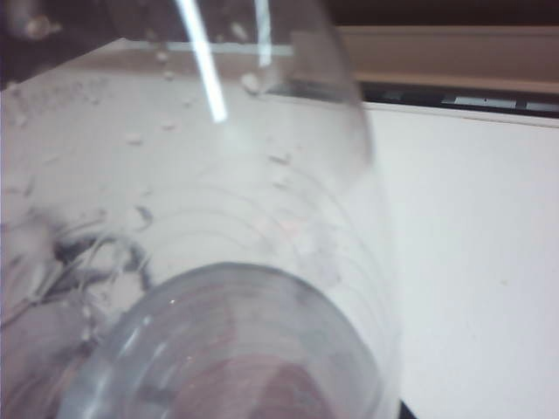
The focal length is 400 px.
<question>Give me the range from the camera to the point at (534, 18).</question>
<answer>Close to 42.0 centimeters.</answer>
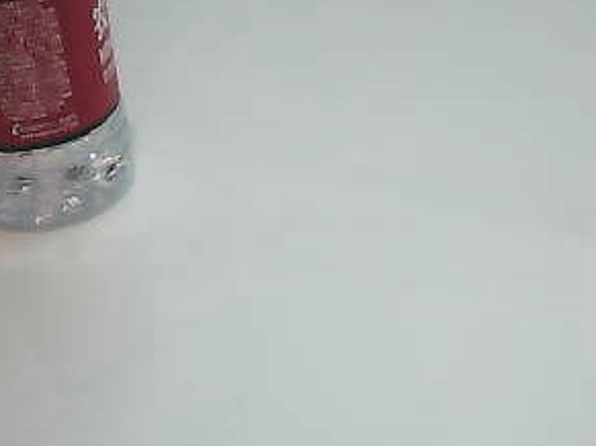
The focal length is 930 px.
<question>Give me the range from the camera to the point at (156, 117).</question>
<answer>Close to 40.4 centimeters.</answer>
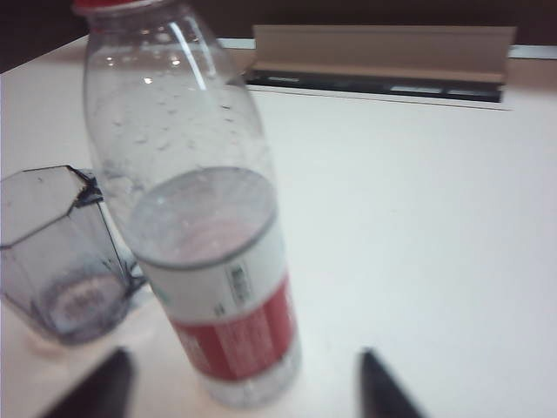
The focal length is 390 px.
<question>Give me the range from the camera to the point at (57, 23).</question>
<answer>Close to 85.8 centimeters.</answer>
